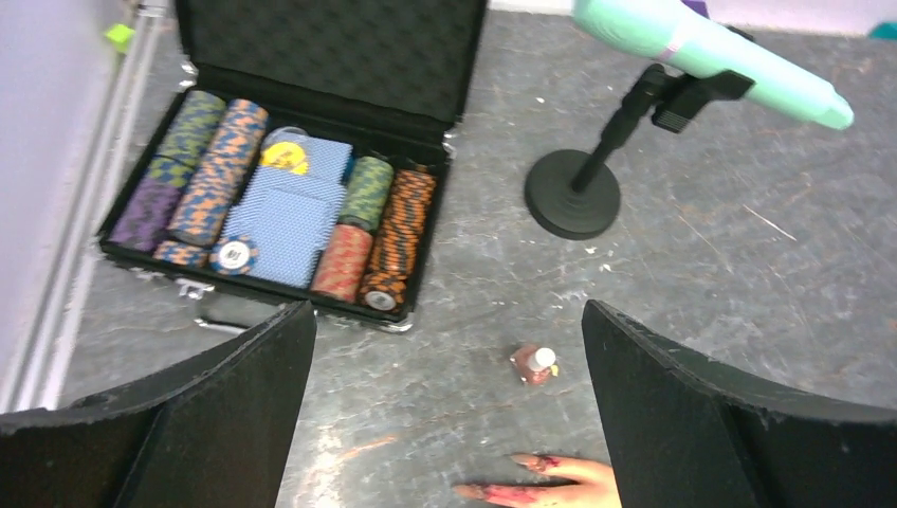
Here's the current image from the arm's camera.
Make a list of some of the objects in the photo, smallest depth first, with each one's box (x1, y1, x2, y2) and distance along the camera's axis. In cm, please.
teal object: [573, 0, 854, 130]; 28.9 cm
small brown bottle: [511, 345, 556, 385]; 39.4 cm
poker chip: [153, 240, 208, 268]; 40.4 cm
poker chip: [311, 224, 373, 303]; 41.1 cm
poker chip: [359, 272, 407, 312]; 41.5 cm
poker chip: [168, 99, 268, 247]; 41.6 cm
poker chip: [209, 235, 259, 275]; 42.3 cm
poker chip: [338, 157, 393, 233]; 44.3 cm
blue playing card deck: [222, 166, 346, 288]; 44.3 cm
yellow round object: [261, 142, 308, 175]; 46.8 cm
black poker chip case: [97, 0, 488, 332]; 47.3 cm
black stand: [525, 64, 754, 240]; 49.9 cm
green plastic object: [105, 24, 134, 54]; 56.5 cm

